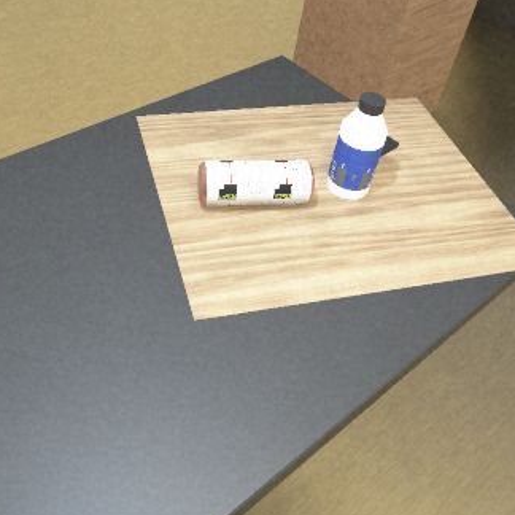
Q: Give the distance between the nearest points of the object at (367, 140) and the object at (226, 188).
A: about 3.5cm
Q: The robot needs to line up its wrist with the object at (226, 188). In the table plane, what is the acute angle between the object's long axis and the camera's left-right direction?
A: about 10 degrees
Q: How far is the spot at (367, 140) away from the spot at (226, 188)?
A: about 17.4cm
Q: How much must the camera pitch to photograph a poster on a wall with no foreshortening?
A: about 46 degrees
